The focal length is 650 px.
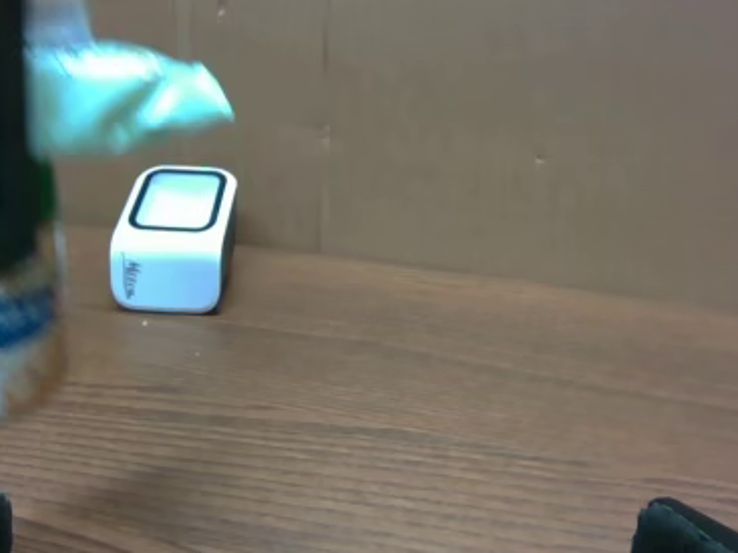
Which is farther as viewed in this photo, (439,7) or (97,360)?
(439,7)

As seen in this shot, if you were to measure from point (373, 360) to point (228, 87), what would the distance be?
30.6 cm

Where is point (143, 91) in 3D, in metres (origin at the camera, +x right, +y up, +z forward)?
(-0.073, 0.060, 0.207)

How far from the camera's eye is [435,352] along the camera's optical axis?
50.1cm

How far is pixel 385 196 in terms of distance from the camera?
62.7 cm

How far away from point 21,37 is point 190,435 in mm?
274

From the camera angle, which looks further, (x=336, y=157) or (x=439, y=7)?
(x=336, y=157)

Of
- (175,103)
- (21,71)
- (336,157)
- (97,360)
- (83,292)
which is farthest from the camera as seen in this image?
(336,157)

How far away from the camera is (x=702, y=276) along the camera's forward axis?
1.968 ft

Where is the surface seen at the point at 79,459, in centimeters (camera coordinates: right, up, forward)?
(-16.7, -10.5, 36.1)

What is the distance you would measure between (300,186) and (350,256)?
86mm

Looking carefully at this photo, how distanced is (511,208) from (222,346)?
0.963ft

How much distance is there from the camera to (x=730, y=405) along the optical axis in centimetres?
46.4

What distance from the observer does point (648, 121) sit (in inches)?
21.98

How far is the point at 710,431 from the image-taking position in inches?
17.12

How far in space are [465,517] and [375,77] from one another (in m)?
0.390

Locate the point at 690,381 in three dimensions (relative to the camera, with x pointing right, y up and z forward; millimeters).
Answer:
(234, -77, 491)

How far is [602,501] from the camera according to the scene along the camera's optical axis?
0.367 metres

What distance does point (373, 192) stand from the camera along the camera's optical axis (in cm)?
62.8

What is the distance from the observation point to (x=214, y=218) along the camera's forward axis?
0.537 metres

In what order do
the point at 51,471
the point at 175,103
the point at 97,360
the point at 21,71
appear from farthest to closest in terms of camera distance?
the point at 97,360, the point at 51,471, the point at 175,103, the point at 21,71

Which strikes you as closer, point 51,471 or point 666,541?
point 666,541

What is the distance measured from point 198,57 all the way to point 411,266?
0.285m
